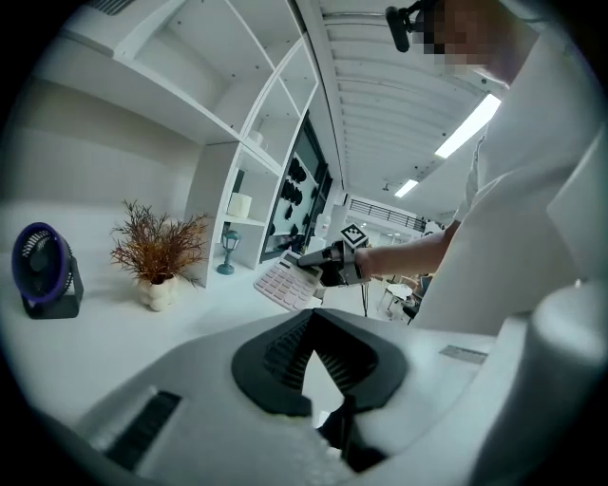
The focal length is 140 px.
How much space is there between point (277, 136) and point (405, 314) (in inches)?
123.22

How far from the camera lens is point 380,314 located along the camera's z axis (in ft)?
6.728

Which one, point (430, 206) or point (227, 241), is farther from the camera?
point (430, 206)

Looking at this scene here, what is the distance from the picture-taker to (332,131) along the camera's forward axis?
6.564ft

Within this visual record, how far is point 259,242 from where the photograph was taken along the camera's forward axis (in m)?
0.668

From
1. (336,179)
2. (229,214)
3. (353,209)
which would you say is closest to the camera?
(229,214)

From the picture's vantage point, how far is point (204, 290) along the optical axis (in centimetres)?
41.0

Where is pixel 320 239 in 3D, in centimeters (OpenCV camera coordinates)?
(27.4, -3.9, 267.9)

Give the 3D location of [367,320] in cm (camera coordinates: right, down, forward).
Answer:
(4.0, 5.2, 8.3)

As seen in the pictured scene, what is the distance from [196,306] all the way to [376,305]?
9.094ft

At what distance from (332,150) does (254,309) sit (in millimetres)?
3080

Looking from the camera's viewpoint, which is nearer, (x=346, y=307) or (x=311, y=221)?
(x=346, y=307)

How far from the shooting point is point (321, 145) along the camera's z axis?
2.514 meters

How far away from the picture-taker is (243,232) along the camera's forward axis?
2.293ft

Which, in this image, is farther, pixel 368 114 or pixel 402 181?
pixel 402 181

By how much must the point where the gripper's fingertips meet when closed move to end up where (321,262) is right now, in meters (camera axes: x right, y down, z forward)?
(0.031, -0.002, 0.242)

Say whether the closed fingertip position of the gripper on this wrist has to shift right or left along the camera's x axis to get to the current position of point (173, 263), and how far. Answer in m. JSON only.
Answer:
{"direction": "left", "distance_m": 0.320}

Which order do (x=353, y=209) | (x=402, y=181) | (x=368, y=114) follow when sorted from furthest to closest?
(x=353, y=209) > (x=402, y=181) > (x=368, y=114)

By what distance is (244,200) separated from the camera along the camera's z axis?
0.523 m

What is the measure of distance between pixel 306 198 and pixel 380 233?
10.404 ft

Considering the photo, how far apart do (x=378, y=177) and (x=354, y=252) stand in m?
3.953

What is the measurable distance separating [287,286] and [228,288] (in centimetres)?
30.9

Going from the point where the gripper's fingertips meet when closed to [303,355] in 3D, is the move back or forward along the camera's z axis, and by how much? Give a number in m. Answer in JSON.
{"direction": "back", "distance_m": 0.020}

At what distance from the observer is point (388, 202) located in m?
4.156

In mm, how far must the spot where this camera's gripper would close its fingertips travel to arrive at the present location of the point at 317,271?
261

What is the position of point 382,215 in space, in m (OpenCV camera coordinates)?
(2.587, -0.877, 4.493)

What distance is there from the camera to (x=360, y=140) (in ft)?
7.476
